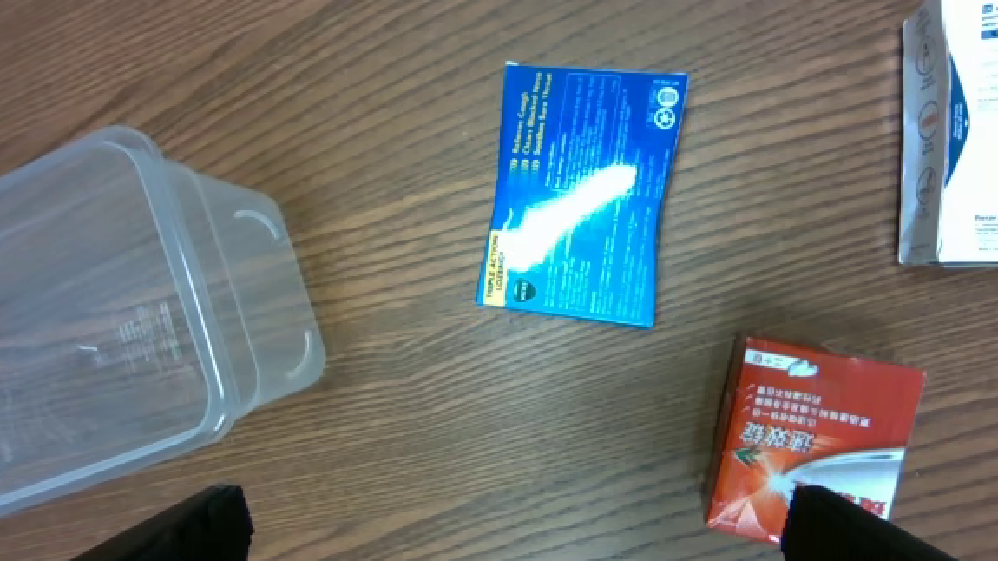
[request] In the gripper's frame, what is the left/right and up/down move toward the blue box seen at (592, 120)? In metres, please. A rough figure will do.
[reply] Right by 0.04 m and up by 0.04 m.
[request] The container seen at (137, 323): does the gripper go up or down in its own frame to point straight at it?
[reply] Down.
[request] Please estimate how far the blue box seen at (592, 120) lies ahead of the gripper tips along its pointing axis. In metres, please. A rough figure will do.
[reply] 0.19 m.
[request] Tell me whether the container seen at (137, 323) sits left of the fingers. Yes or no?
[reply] Yes.
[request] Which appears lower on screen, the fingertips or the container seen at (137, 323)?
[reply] The fingertips.
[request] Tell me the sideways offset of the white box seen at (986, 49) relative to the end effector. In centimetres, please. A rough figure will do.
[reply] Right by 18 cm.
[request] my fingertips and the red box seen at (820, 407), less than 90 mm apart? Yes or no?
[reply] No.
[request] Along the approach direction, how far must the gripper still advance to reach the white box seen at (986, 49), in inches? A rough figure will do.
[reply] 6 in.
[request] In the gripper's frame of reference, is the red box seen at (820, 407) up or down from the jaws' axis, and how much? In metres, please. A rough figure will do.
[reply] Down by 0.06 m.
